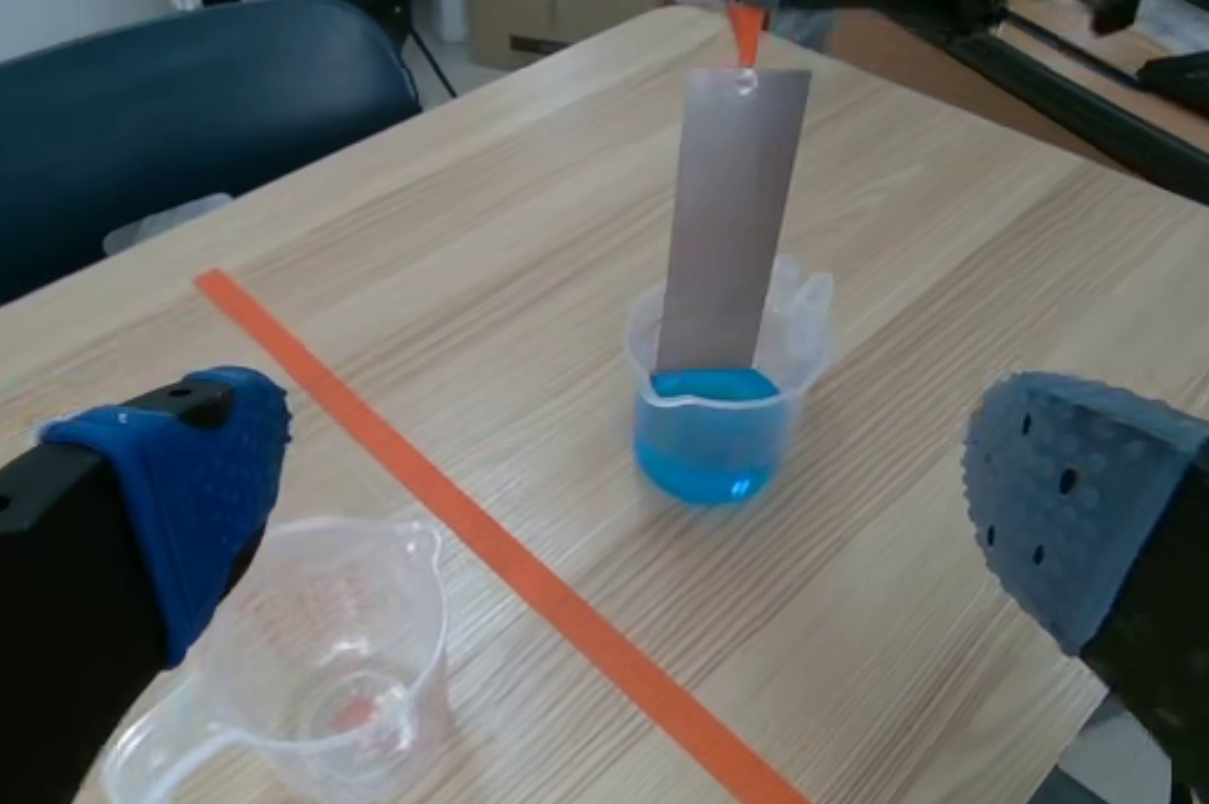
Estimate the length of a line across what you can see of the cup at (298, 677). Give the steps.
True size ≈ 12.4 cm
Edge pixels: (105, 763), (445, 612)
Size in the image = √((445 - 105)² + (763 - 612)²) = 372 px
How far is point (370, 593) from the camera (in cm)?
37.2
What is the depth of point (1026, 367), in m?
0.526
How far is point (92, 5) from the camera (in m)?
1.730
